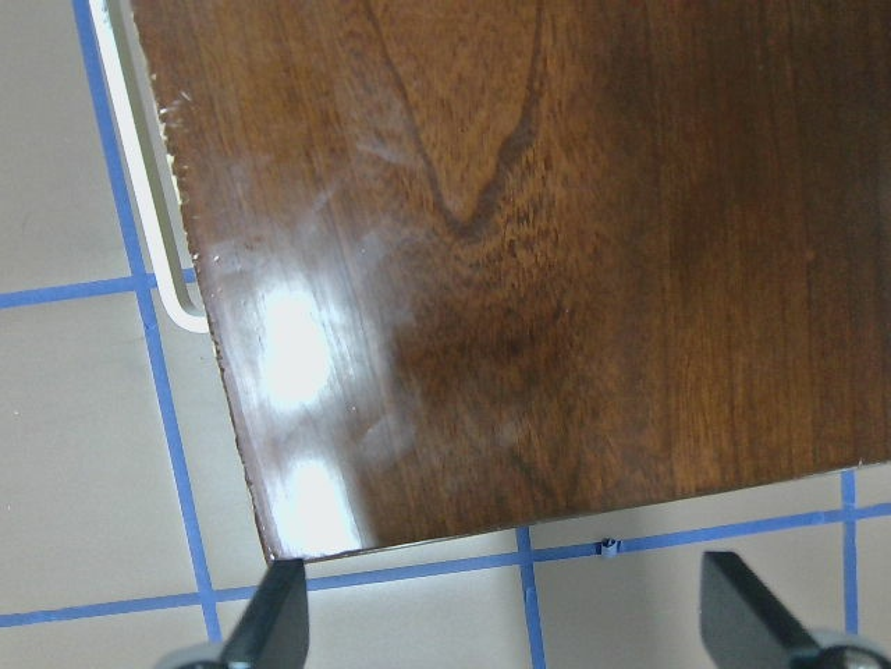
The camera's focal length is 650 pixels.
the slim handle in-plane end effector correction (metres; positive means right and down): (-0.143, -0.099)
the slim handle forward offset from the jaw tips along the gripper's pointing direction (metres): 0.135
